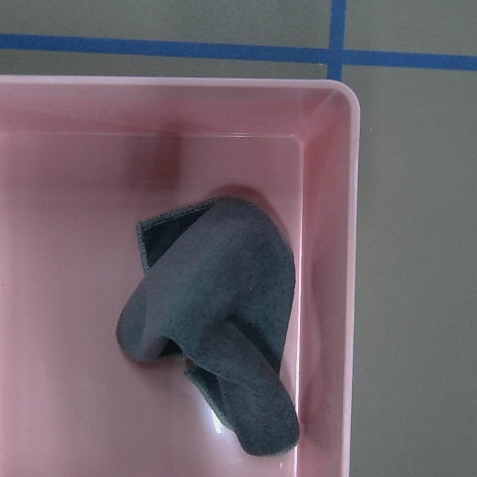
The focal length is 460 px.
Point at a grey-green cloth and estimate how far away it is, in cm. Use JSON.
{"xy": [212, 300], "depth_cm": 27.1}
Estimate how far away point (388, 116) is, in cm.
32.6
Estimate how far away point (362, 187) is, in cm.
32.9
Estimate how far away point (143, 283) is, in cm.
29.3
